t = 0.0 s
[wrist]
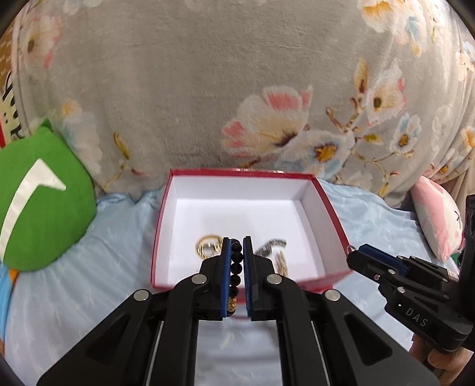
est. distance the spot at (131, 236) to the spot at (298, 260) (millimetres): 345
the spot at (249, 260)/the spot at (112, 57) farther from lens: spot at (112, 57)
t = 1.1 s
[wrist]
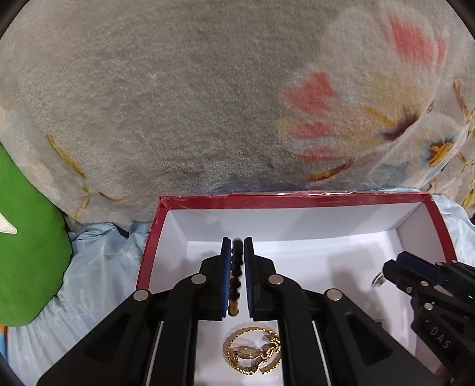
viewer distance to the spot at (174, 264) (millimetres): 179
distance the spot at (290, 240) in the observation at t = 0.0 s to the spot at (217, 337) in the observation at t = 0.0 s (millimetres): 247
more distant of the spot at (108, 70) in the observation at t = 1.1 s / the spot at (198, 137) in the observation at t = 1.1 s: spot at (198, 137) in the observation at t = 1.1 s
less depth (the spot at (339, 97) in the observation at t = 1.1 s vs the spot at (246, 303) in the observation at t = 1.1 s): spot at (339, 97) in the observation at t = 1.1 s
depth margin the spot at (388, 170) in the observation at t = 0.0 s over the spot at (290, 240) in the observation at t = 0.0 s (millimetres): 103
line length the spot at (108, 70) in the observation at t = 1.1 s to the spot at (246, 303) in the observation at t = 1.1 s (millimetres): 240
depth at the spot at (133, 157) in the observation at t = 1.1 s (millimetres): 158
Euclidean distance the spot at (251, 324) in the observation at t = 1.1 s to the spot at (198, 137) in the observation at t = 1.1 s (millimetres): 189
